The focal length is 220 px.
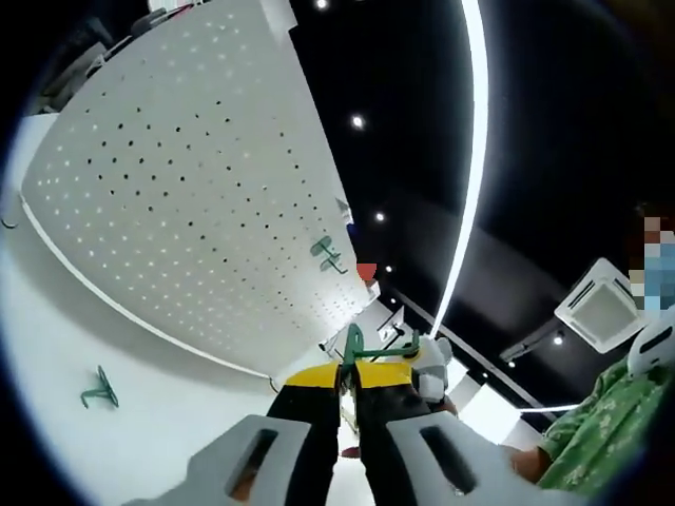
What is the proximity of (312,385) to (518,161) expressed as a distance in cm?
245.0

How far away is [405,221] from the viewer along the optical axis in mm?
3459

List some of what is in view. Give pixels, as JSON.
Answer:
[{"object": "spare green hook", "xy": [100, 388]}, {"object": "white worktop", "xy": [158, 422]}]

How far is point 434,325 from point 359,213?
3.009 meters

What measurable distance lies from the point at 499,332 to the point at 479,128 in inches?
144.34

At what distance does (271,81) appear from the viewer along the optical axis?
18.8cm

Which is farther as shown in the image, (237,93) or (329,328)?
(329,328)

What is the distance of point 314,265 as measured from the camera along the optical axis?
1.344 feet

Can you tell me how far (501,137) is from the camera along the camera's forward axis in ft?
4.929

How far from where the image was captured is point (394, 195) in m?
3.193

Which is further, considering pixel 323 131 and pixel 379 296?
pixel 379 296

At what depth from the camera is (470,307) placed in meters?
3.514

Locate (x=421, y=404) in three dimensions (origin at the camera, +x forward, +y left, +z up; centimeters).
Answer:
(6.2, -2.7, -5.1)

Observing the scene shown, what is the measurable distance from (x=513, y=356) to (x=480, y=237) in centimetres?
283.9

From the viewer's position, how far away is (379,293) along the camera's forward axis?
5717mm

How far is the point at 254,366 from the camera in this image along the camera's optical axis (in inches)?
18.12

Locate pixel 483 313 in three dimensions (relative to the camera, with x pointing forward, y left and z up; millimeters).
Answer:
(3326, -2500, -985)

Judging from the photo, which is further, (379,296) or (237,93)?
(379,296)
